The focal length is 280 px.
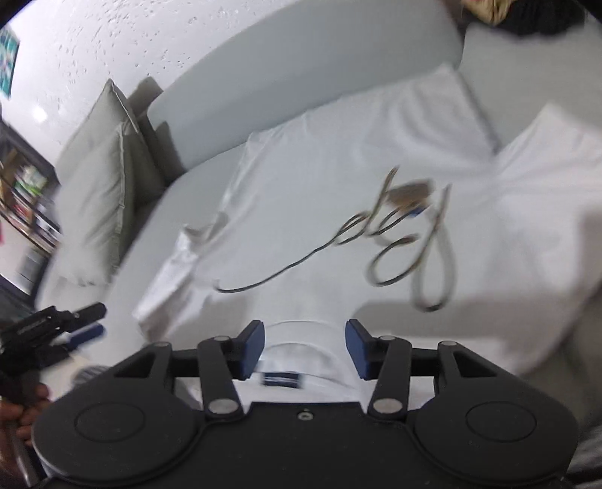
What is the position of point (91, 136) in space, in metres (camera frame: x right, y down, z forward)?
(-0.779, -0.450, 0.708)

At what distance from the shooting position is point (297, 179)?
0.387 meters

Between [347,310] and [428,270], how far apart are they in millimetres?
70

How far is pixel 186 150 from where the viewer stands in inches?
28.46

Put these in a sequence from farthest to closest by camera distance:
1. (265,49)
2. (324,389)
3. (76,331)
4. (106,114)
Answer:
(106,114)
(265,49)
(76,331)
(324,389)

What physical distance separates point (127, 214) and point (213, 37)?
56.1 centimetres

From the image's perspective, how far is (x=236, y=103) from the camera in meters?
0.581

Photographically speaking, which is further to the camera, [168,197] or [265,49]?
[168,197]

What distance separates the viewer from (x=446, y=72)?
0.373 metres

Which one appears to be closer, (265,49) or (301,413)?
(301,413)

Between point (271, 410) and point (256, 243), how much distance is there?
29.5cm

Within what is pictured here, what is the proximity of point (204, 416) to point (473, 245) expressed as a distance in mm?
211

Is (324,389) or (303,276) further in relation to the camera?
(303,276)

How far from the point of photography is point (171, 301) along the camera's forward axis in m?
0.334

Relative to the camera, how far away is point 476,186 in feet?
0.736

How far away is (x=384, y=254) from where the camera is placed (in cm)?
23.3

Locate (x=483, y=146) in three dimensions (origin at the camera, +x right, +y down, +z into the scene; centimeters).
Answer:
(19.9, -13.2, 25.5)

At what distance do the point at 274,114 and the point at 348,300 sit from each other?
20.24 inches

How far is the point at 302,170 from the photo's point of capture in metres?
0.395

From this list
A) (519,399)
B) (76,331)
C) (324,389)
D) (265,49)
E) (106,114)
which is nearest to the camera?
(519,399)

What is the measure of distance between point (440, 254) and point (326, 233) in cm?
12.3

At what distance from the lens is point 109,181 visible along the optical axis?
0.626 metres

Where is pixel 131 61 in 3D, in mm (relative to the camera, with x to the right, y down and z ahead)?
(-593, -672, 616)
